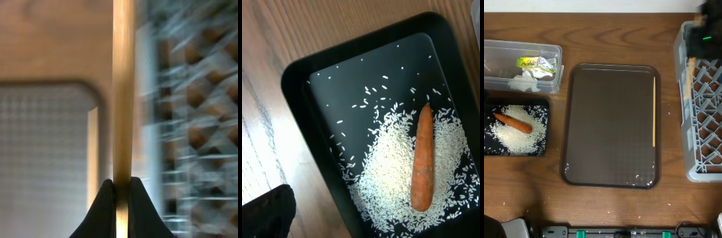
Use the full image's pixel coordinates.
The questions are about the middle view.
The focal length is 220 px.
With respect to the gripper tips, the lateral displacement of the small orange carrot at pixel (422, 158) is 3.5 centimeters to the right.
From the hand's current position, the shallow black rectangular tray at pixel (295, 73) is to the left.
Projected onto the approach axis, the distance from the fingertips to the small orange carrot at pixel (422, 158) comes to 13.9 centimeters.
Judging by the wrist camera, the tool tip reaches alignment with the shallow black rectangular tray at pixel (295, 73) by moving up.
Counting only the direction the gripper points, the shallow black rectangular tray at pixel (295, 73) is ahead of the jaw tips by 15.6 centimeters.
